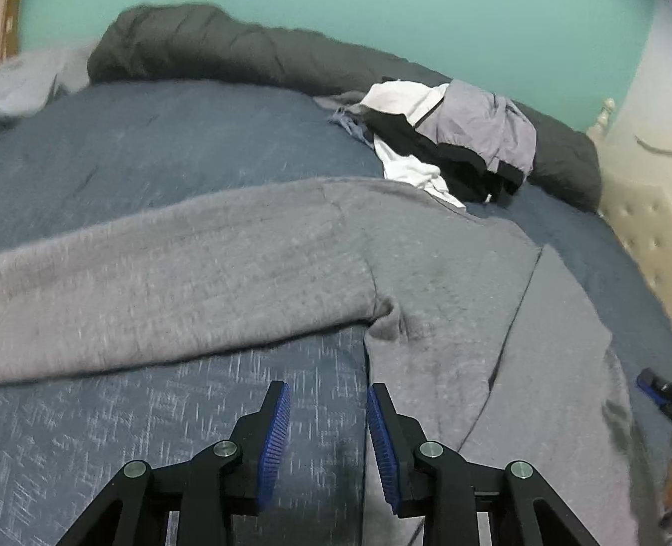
Along the optical axis, the rolled dark duvet located at [226, 53] is offset behind the blue bedcover located at [126, 168] by 28.6 cm.
The spot at pixel [236, 206] has a depth from the camera of 27.4 cm.
Along the camera's viewing axis, the grey knitted sweater located at [426, 277] is 29.6 cm out.
Looking through the camera, the spot at pixel [278, 347] is about 20.3 cm away.
Measured from the camera, the closer of the spot at pixel [198, 328] and the spot at pixel [422, 495] is the spot at pixel [422, 495].
